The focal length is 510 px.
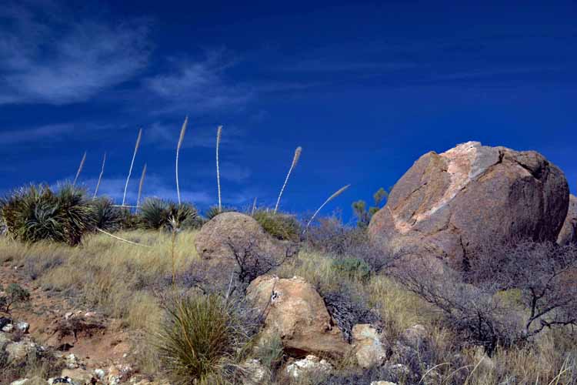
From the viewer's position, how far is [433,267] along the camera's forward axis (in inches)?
475

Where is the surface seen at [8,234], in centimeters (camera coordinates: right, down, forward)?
(-711, 106, 1305)

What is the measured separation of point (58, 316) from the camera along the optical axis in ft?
27.5

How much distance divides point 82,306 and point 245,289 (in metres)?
2.90

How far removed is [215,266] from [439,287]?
14.2 feet

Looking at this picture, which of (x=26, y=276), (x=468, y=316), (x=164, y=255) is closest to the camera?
(x=468, y=316)

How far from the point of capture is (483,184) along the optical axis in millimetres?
13320

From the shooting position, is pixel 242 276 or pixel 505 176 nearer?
pixel 242 276

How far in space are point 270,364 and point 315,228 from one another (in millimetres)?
10320

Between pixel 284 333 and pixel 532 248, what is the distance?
27.4ft

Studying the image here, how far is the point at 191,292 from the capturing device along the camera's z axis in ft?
25.6

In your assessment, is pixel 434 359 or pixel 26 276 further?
pixel 26 276

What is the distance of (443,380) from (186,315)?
3.29m

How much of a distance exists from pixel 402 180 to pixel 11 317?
432 inches

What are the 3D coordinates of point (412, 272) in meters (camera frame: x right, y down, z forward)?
(2.39, 1.55, 9.91)

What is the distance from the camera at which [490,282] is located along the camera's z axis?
33.9 feet

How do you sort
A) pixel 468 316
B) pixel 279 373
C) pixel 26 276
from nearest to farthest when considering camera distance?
pixel 279 373 → pixel 468 316 → pixel 26 276

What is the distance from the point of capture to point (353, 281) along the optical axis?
1049 cm

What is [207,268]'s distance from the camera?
34.3 ft

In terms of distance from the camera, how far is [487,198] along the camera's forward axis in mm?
13141

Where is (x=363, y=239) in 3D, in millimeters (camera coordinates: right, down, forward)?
(2164, 1343, 14844)

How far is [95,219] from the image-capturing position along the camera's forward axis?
1461 centimetres

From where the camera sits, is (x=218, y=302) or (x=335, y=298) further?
(x=335, y=298)
